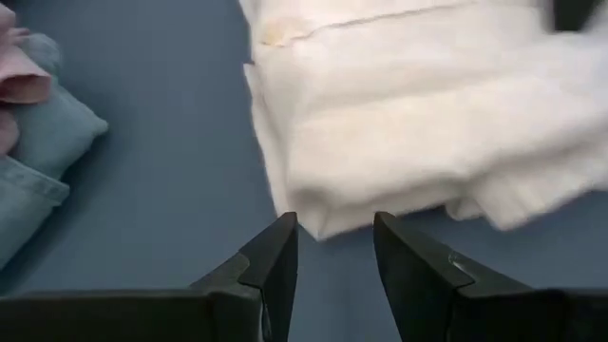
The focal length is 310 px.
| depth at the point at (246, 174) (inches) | 7.2 |
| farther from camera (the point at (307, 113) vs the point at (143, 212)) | point at (143, 212) |
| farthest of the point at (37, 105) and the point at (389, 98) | point at (37, 105) |
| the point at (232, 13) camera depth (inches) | 10.0 |
